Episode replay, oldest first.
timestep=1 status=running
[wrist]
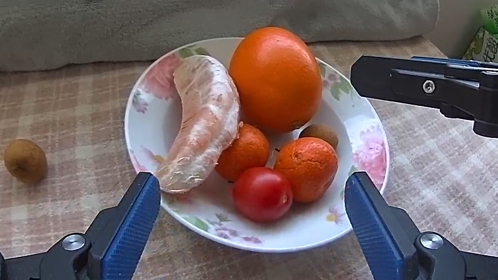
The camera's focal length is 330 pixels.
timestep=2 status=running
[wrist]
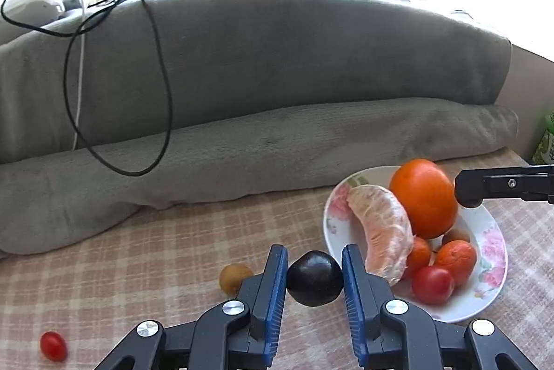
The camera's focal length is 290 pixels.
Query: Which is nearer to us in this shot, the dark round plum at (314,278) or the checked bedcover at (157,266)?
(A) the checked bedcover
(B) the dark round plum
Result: (B)
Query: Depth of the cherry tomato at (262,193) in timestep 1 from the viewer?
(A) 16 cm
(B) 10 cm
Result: (A)
